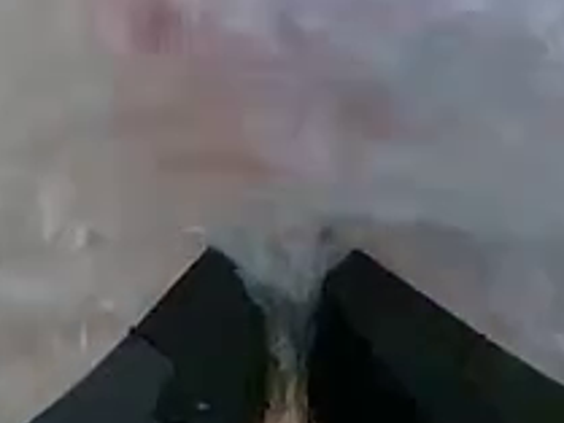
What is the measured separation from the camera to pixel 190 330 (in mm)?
77

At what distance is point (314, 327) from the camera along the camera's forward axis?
3.60 inches

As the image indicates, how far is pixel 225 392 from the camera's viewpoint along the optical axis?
0.067 metres

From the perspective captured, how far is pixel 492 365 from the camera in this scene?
7.3 centimetres
